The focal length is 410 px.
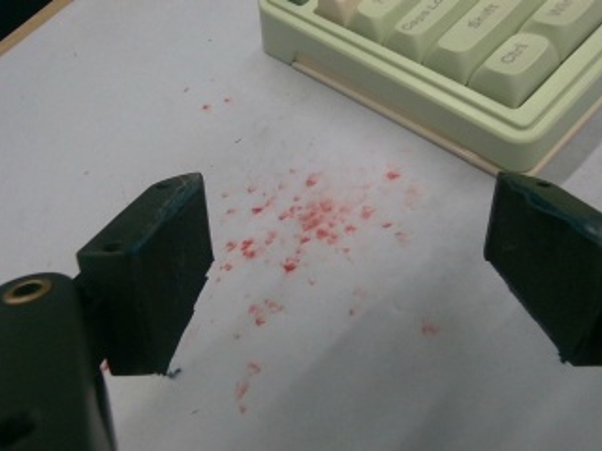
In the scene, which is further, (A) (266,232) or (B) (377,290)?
(A) (266,232)

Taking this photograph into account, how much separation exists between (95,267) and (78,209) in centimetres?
15.1

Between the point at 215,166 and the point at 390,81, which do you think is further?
the point at 215,166

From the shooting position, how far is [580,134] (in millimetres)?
129

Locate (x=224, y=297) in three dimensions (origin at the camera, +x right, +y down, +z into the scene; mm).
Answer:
(-27, 26, 150)

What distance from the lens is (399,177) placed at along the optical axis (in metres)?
0.148

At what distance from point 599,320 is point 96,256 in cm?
9.2

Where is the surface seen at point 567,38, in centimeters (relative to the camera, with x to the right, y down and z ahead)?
(8.1, -5.7, 11.9)

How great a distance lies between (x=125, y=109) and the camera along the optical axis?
236mm

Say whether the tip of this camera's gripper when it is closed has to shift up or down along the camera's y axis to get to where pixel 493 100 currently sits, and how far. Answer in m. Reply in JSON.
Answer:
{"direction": "up", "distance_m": 0.034}

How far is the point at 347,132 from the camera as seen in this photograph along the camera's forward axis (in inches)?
6.61

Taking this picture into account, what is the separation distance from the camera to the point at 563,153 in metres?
0.129

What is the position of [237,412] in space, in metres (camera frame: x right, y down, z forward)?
(-0.019, 0.058, 0.128)

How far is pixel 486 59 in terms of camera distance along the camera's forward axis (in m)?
0.128

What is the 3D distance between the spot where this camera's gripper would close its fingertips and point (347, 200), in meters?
0.045

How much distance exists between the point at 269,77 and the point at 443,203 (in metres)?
0.114

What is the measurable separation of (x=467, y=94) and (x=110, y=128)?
191mm

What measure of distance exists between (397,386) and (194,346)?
0.071 meters

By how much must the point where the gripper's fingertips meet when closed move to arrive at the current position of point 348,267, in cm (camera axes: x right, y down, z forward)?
(0.4, 1.9, 3.1)

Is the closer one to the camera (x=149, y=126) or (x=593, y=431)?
(x=593, y=431)

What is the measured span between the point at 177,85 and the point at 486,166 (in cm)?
17.1

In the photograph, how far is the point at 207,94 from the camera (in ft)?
0.708

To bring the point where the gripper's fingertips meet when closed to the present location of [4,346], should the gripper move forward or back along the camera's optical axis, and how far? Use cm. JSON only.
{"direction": "back", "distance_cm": 4.5}

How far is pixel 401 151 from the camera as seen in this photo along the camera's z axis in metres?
0.153

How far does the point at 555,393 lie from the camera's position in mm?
99

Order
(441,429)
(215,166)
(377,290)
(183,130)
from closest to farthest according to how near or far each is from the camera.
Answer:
1. (441,429)
2. (377,290)
3. (215,166)
4. (183,130)

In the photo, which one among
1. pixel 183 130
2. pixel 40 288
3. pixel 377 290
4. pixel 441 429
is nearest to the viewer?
pixel 40 288
